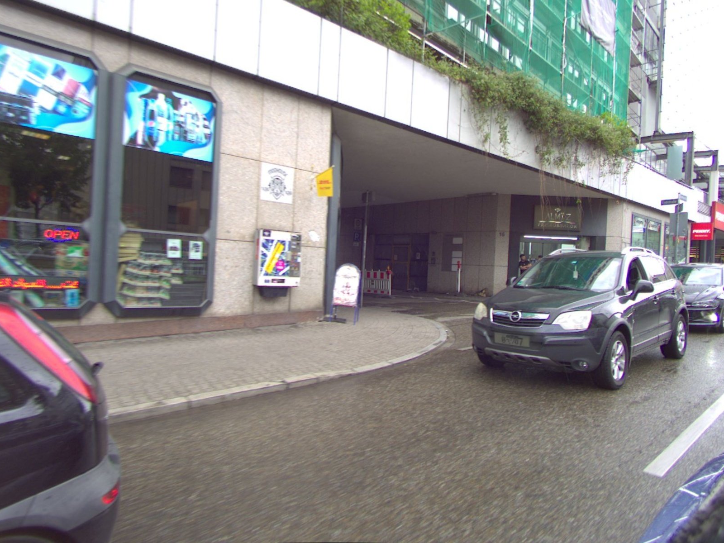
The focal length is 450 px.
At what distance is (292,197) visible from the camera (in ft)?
29.4

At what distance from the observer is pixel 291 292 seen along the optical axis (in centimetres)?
899

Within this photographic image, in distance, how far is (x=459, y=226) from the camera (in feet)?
67.9

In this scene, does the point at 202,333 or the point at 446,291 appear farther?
the point at 446,291

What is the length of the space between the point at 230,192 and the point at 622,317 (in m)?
6.34

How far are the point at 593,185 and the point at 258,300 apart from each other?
14.1 meters

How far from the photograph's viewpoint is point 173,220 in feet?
32.6

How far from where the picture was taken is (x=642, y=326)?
20.0 feet

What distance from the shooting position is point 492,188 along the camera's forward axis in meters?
19.0

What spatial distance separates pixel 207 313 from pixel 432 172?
1088 centimetres

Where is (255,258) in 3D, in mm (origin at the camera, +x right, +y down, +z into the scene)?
(-2024, -238, 8426)

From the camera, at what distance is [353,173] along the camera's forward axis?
17.0m

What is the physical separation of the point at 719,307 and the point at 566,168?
7050mm

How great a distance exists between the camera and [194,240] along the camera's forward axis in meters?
7.57

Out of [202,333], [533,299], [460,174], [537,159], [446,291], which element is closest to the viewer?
[533,299]

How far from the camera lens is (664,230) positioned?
2237cm

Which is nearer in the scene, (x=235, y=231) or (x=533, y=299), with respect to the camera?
(x=533, y=299)

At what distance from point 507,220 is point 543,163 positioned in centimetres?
508

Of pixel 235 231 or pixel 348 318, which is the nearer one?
pixel 235 231

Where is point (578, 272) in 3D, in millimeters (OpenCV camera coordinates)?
(3231, 15, 6968)

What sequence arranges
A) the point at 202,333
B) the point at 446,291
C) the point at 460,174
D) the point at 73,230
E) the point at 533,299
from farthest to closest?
the point at 446,291, the point at 460,174, the point at 202,333, the point at 73,230, the point at 533,299

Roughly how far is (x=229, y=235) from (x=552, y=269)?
18.7 ft

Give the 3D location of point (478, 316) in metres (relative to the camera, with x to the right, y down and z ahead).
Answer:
(1.61, 0.60, 6.36)
